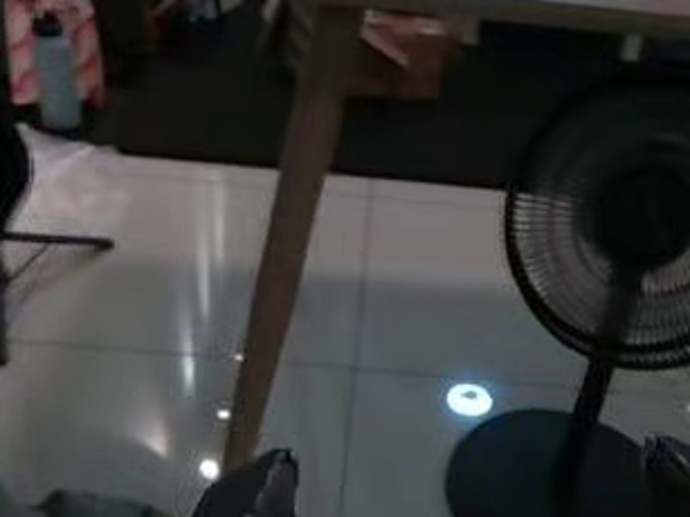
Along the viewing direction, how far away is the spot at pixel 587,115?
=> 92.1 centimetres
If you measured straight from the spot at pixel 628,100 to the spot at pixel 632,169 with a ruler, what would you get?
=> 6.8 centimetres
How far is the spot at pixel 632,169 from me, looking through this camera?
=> 93.0 centimetres
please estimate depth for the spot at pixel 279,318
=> 94.2 centimetres
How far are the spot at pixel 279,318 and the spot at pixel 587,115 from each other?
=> 36.5 centimetres
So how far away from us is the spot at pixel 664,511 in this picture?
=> 9.5 centimetres
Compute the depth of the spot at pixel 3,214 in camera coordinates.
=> 88.9 centimetres
